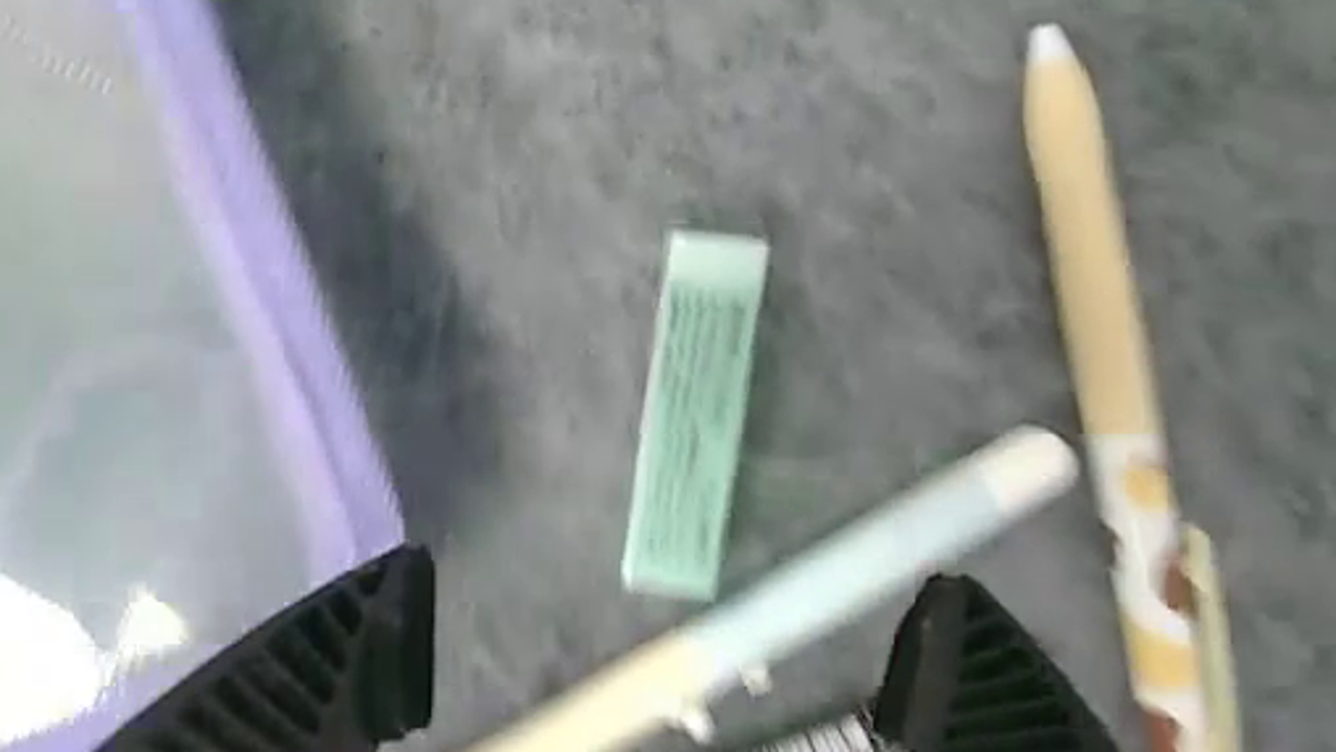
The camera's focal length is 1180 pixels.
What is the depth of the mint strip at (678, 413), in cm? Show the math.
Physical span ≈ 1.7 cm
Edges: (641, 408), (746, 422)
Span in the image = √((746 - 641)² + (422 - 408)²) = 106 px
Distance from the camera = focal length · physical span / span in the image = 1180 · 1.7 / 106 = 18.9 cm
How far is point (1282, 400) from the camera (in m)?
0.202
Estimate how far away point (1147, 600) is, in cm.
19.7
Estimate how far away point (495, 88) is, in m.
0.206
